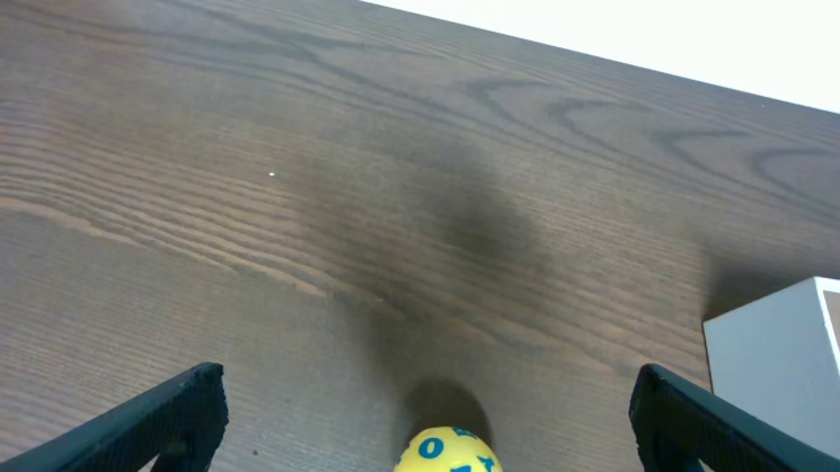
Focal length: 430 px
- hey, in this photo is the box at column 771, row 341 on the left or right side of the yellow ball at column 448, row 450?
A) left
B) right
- B
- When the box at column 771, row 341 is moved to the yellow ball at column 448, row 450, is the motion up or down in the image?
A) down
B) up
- A
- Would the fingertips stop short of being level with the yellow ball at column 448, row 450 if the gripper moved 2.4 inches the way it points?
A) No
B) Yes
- B
